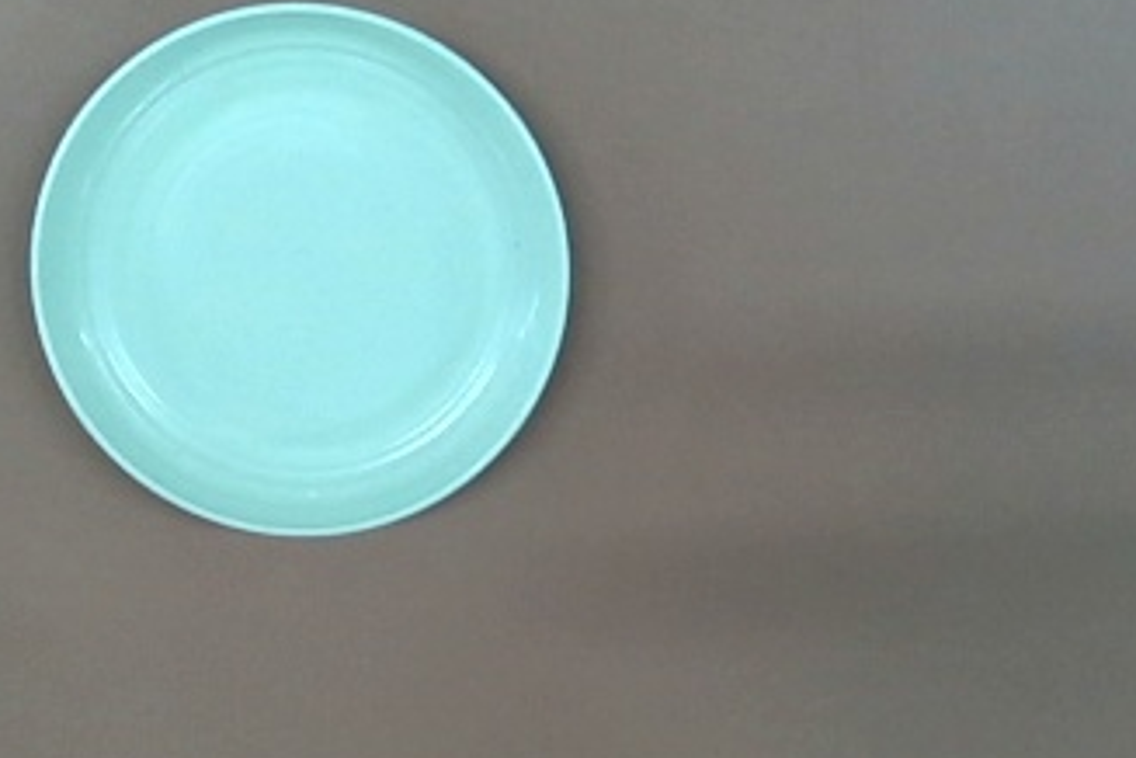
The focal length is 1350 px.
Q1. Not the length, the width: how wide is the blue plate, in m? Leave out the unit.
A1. 0.198

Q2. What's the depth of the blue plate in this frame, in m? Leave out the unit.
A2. 0.515

